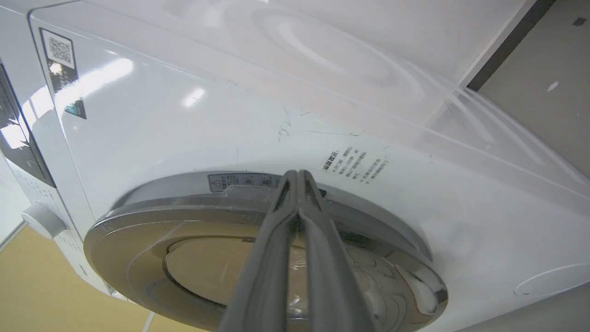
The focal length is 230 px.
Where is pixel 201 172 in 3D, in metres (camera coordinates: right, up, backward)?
(-0.087, -0.008, -0.210)

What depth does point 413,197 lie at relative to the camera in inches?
8.42

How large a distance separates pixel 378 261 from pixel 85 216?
0.36 meters

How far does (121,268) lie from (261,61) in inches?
11.55

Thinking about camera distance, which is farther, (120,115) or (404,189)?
(404,189)

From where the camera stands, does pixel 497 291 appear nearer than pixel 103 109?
No

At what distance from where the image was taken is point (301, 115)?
0.541ft

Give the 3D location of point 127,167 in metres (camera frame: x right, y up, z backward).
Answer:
(-0.160, -0.003, -0.214)

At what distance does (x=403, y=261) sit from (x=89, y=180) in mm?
326

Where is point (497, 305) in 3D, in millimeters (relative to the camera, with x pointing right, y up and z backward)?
(351, -246, -376)

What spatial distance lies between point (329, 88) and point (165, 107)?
0.13 meters

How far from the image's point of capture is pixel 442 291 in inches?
9.10

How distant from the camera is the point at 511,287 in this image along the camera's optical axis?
333 mm

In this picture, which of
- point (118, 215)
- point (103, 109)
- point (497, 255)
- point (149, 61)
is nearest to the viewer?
point (149, 61)

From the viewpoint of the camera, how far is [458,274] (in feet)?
1.02

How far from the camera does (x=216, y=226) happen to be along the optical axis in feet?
0.59

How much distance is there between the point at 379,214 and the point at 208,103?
0.18m

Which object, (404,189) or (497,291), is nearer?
(404,189)

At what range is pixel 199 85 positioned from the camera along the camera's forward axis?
6.07 inches

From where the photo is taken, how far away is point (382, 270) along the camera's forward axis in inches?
8.52

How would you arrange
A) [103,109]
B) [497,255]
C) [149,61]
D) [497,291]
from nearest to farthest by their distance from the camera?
[149,61]
[103,109]
[497,255]
[497,291]

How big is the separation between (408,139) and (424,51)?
54.3 centimetres

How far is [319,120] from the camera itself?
0.549 ft
